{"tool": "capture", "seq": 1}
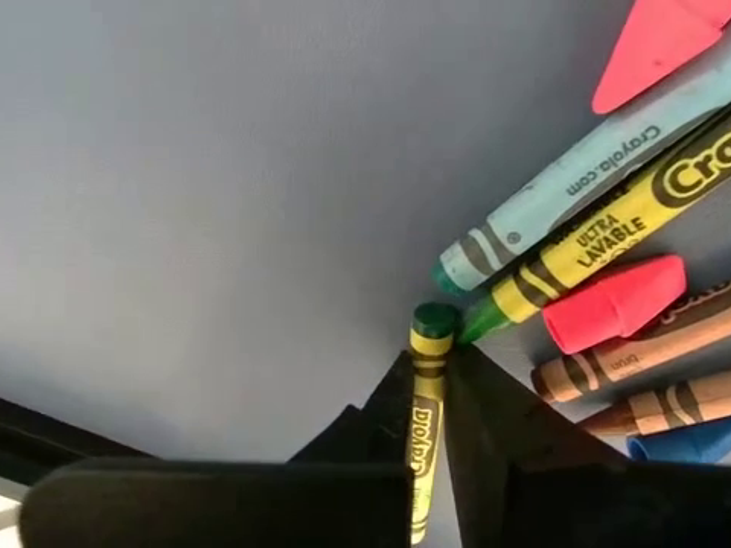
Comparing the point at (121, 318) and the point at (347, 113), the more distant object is the point at (121, 318).
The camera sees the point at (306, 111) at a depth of 0.084 metres.
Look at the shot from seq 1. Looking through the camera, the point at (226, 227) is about 0.100 metres away.
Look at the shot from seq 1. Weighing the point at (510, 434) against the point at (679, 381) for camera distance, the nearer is the point at (510, 434).
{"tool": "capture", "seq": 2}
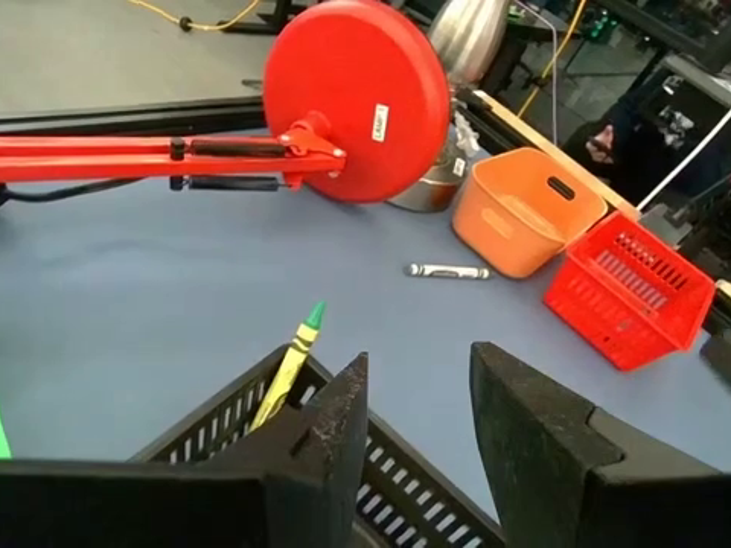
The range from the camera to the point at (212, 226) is 0.338 metres.
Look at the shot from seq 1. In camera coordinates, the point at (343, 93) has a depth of 0.081 metres.
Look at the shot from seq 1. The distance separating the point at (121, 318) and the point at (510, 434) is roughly 0.097 metres.
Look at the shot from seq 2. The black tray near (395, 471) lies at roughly 0.215 metres from the camera.
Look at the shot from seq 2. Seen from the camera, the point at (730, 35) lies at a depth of 0.857 metres.
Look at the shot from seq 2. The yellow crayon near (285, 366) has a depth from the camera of 0.214 metres.
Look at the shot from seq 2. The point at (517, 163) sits 0.488 metres from the camera.
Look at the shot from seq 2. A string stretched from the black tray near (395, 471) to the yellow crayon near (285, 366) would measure 0.067 metres.
